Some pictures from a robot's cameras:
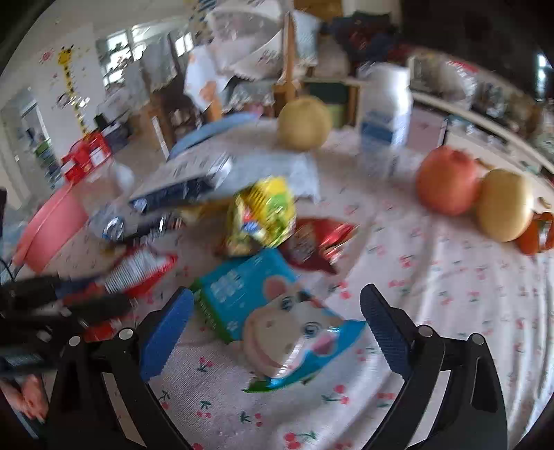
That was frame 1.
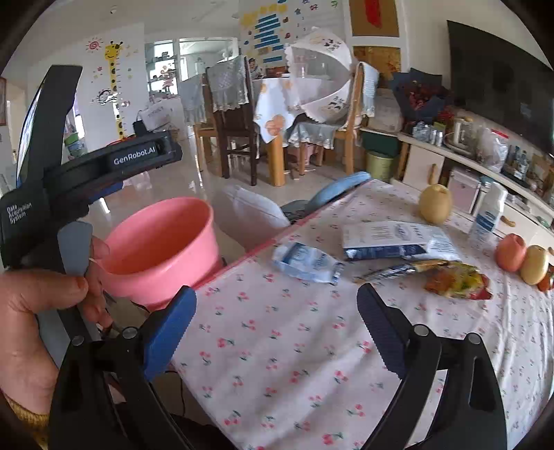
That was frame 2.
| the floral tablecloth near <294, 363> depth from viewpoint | 0.183m |
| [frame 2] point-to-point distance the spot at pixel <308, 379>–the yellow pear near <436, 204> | 0.379m |
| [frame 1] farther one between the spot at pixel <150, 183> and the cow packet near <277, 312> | the spot at pixel <150, 183> |
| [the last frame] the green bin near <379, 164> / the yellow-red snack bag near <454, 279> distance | 1.381m |
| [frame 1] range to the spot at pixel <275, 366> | 0.088m |
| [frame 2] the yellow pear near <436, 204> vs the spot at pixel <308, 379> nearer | the spot at pixel <308, 379> |
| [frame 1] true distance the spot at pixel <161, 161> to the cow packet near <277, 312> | 1.839m |
